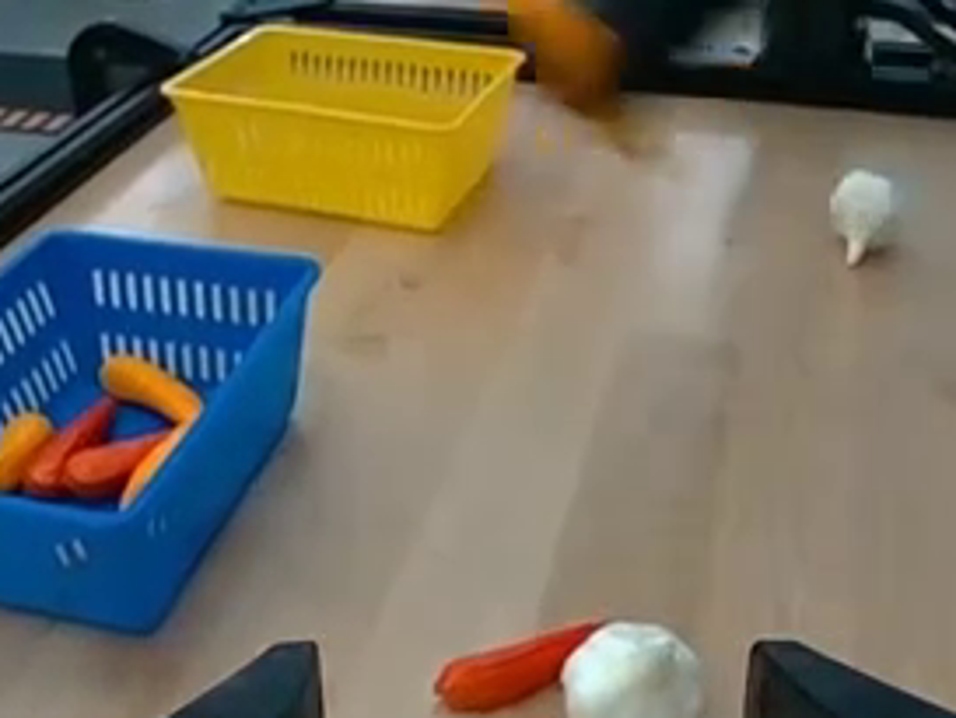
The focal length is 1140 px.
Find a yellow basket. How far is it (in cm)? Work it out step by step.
Position in the image: (341, 124)
Edge pixels: (177, 109), (498, 142)
Apparent size = √((498 - 177)² + (142 - 109)²) = 323 px
Real size ≈ 15.5 cm
Depth = focal length · real size / apparent size = 1140 · 15.5 / 323 = 54.7 cm
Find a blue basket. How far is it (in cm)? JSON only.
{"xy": [187, 306], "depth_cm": 42.1}
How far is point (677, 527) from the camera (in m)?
0.376
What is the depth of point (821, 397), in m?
0.433
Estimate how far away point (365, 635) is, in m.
0.340
